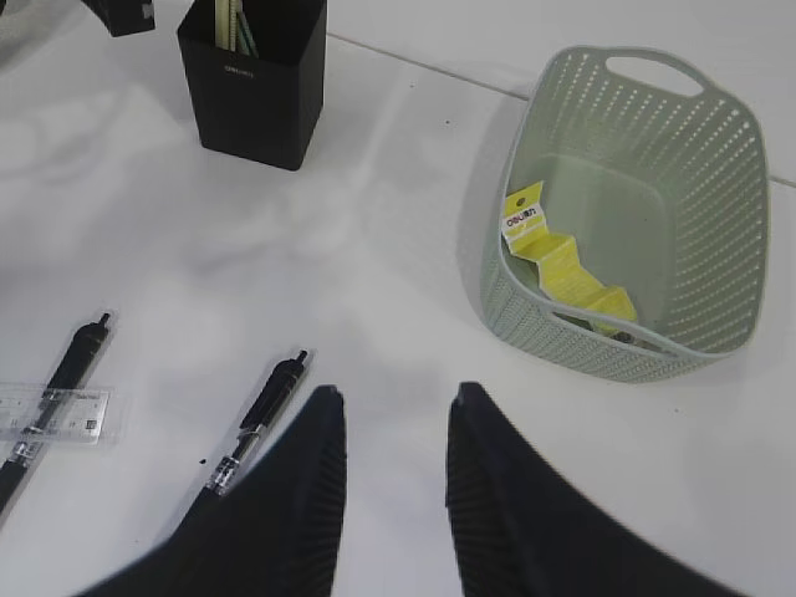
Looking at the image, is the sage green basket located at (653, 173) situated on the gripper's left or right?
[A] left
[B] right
[B] right
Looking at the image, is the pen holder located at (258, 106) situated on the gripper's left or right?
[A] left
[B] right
[A] left
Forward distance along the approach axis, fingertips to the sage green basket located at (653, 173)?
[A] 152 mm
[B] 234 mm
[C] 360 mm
[C] 360 mm
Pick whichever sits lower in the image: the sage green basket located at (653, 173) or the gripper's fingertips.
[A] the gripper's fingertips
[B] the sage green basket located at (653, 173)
[A] the gripper's fingertips
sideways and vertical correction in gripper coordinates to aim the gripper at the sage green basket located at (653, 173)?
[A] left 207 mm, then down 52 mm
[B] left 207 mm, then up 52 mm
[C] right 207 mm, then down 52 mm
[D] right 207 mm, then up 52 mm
[C] right 207 mm, then down 52 mm
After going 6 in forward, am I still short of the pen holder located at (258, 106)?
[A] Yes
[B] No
[A] Yes
